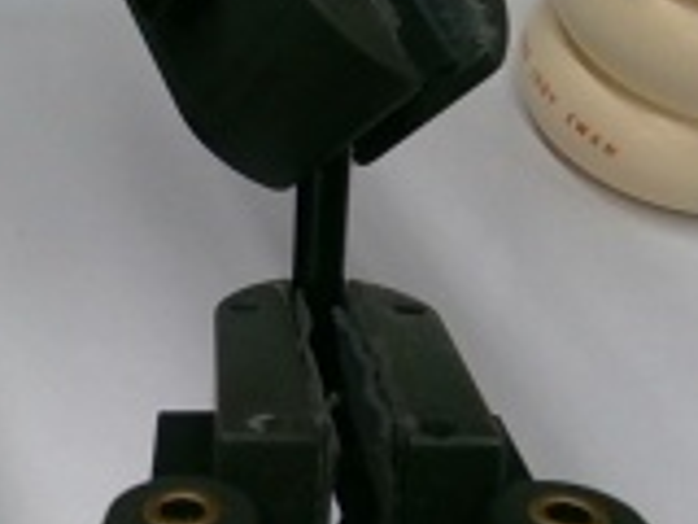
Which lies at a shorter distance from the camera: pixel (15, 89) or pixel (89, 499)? pixel (89, 499)
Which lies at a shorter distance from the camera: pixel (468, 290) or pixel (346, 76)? pixel (346, 76)
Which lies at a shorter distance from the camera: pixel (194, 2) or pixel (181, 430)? pixel (181, 430)
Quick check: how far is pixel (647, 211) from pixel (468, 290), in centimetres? 6.3 cm
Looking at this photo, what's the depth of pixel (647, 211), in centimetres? 28.9 cm
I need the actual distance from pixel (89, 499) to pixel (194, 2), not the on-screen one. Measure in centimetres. 14.1 cm
